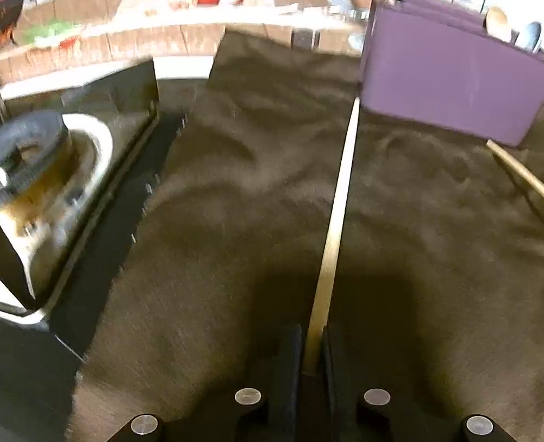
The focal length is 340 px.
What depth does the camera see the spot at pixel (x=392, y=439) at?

0.057m

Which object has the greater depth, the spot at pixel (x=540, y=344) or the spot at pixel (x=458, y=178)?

The spot at pixel (x=458, y=178)

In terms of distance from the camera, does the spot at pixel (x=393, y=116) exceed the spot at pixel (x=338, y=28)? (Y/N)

N

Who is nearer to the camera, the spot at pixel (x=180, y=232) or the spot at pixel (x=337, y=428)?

The spot at pixel (x=337, y=428)

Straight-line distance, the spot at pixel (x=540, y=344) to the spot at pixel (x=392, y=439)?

0.139m

